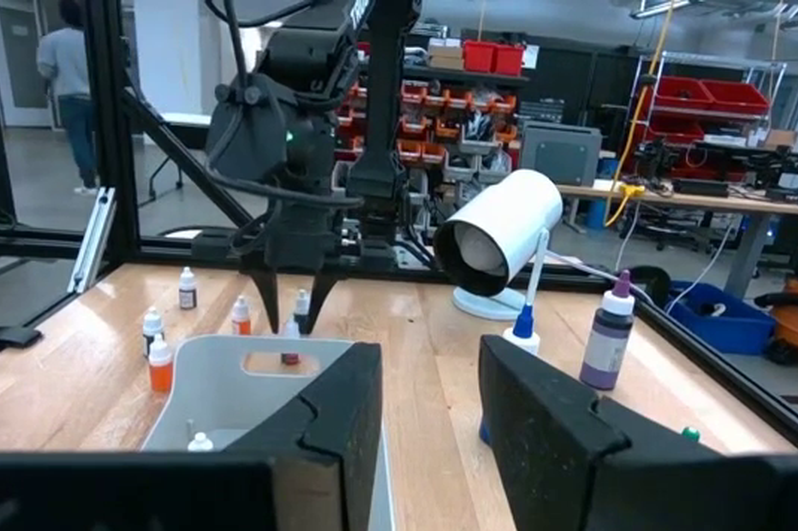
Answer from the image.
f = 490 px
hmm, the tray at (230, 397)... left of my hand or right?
left
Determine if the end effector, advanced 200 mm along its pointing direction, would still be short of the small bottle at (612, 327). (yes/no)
yes
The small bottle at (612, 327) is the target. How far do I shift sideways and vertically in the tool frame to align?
right 201 mm, down 152 mm
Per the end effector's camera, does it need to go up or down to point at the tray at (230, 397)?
down
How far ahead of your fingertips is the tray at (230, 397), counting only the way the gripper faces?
213 mm
